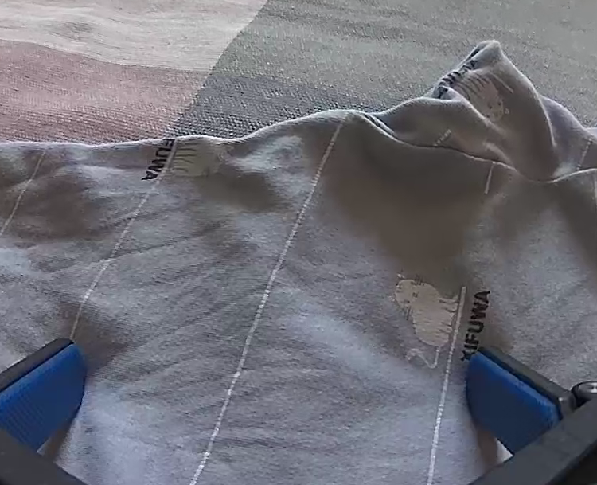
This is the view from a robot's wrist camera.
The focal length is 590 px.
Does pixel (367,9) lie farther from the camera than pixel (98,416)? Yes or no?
Yes.
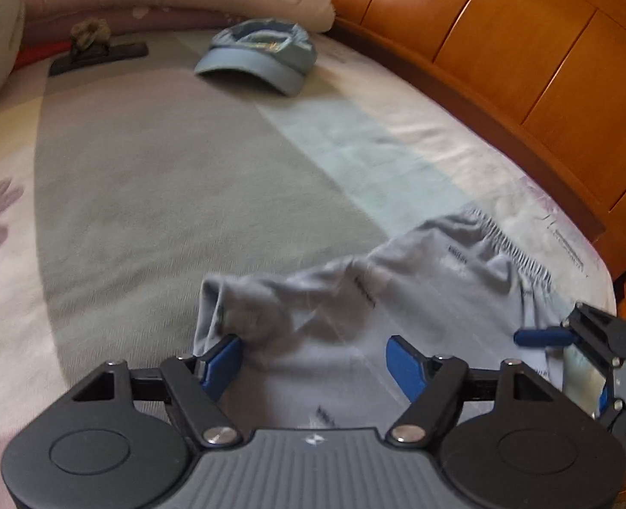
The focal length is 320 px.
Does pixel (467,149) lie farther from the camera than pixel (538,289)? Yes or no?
Yes.
